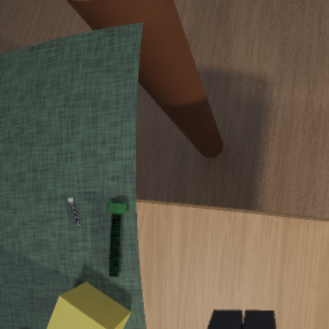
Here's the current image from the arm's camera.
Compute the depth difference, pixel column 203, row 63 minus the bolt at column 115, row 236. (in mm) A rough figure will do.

1003 millimeters

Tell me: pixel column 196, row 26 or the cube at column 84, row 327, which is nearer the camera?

The cube at column 84, row 327

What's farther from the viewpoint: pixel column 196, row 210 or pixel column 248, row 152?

Pixel column 248, row 152

